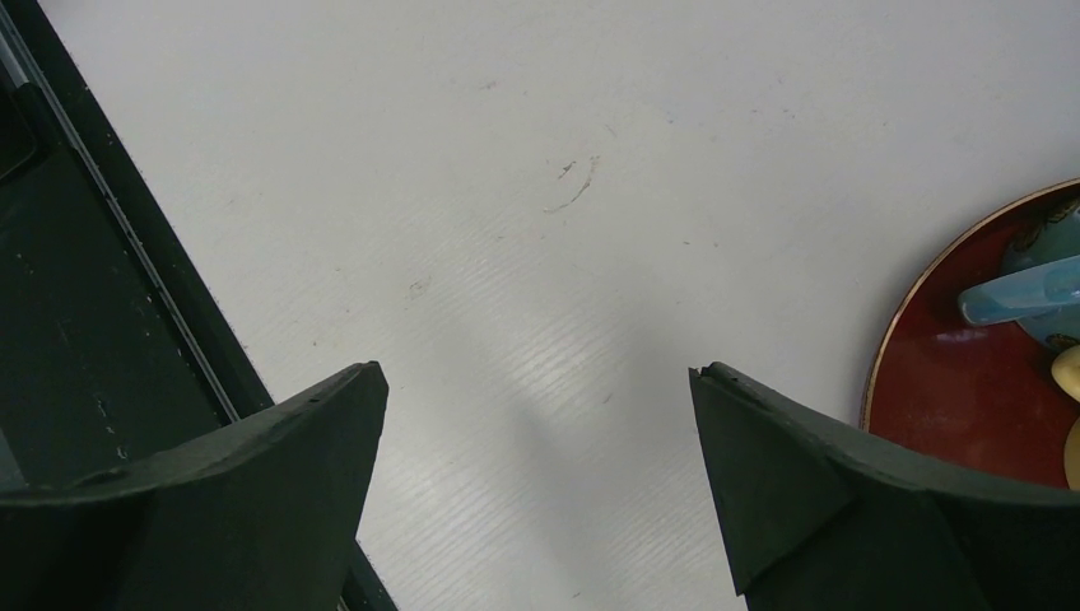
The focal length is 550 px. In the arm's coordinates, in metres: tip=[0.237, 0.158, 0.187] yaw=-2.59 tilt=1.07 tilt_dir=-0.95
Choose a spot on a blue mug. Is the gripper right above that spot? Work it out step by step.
Blue mug: pixel (1033, 298)
Where the gripper would land: (578, 394)
Error right in the picture ≈ 0.198 m
Error up in the picture ≈ 0.036 m
Picture right, in the arm's axes = (cos(yaw), sin(yaw)) = (cos(-2.59), sin(-2.59)) = (-0.852, -0.524)
Picture up, in the arm's axes = (-sin(yaw), cos(yaw)) = (0.524, -0.852)
Move = error right × picture right + error up × picture up = 0.198 × (-0.852, -0.524) + 0.036 × (0.524, -0.852) = (-0.150, -0.134) m
New position = tip + move = (0.237, 0.158) + (-0.150, -0.134) = (0.087, 0.024) m
Distance to move = √((-0.150)² + (-0.134)²) = 0.201 m
Lined up (within 0.02 m)? 0.201 ≥ 0.02, so no
